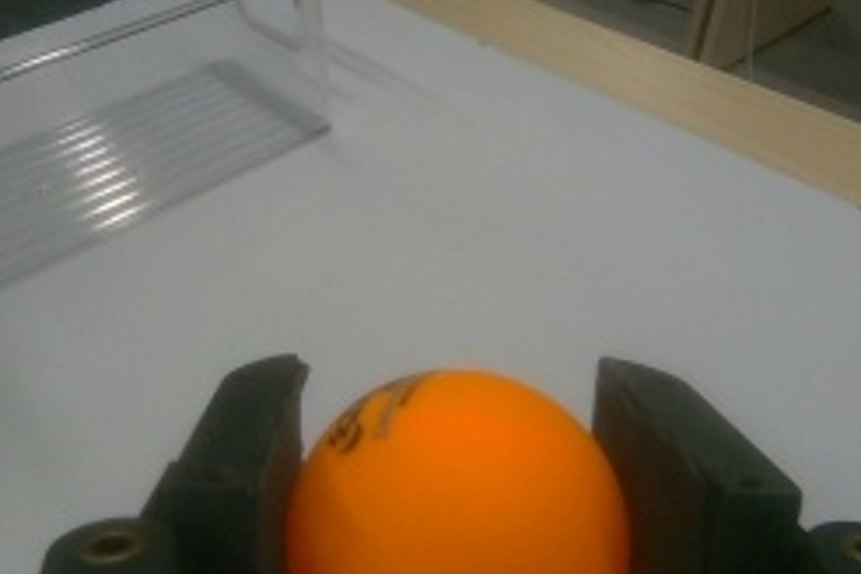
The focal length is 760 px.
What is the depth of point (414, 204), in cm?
30.4
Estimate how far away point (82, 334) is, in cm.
26.2
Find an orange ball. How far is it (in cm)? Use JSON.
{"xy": [456, 530], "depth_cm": 7.0}
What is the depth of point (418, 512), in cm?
7.1
